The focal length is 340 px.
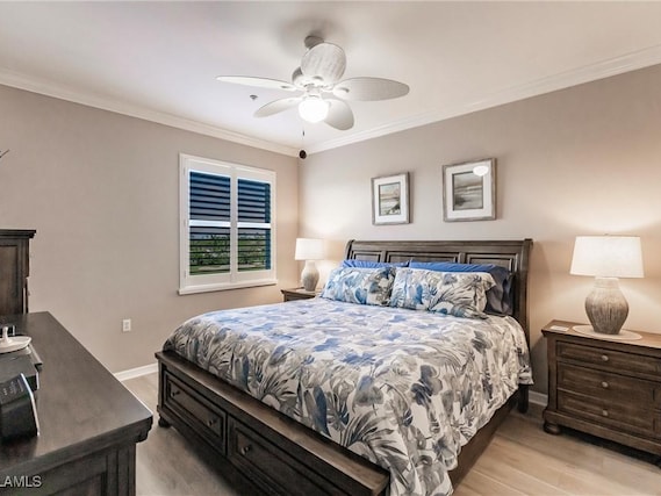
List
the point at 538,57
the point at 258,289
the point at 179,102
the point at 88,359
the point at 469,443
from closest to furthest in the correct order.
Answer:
the point at 88,359 → the point at 469,443 → the point at 538,57 → the point at 179,102 → the point at 258,289

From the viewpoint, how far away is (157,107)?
11.2 feet

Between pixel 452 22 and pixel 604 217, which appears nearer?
pixel 452 22

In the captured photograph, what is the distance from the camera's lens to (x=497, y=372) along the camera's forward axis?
2.19m

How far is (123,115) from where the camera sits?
11.0 feet

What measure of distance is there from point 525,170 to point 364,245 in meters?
1.82

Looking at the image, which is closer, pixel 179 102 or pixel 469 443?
pixel 469 443

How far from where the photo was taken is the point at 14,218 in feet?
9.19

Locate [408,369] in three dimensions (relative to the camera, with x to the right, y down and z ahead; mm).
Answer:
(356, 557, 1568)

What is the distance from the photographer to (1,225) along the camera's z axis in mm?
2742

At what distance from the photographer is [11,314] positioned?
2.02m

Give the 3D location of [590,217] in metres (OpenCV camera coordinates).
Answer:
(2.04, -0.24, 2.68)

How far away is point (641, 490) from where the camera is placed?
1869 mm

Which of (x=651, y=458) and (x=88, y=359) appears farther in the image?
(x=651, y=458)

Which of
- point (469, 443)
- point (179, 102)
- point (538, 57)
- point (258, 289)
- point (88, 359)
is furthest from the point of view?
point (258, 289)

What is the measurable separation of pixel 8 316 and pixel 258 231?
278 cm

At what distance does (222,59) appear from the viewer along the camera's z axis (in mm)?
2539

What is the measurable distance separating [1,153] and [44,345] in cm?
222

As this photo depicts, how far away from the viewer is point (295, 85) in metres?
2.33

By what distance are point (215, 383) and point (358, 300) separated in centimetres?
151

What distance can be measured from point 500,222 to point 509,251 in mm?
313

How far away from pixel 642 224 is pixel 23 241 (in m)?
4.07

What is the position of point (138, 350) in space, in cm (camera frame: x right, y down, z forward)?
(-194, 104, 351)
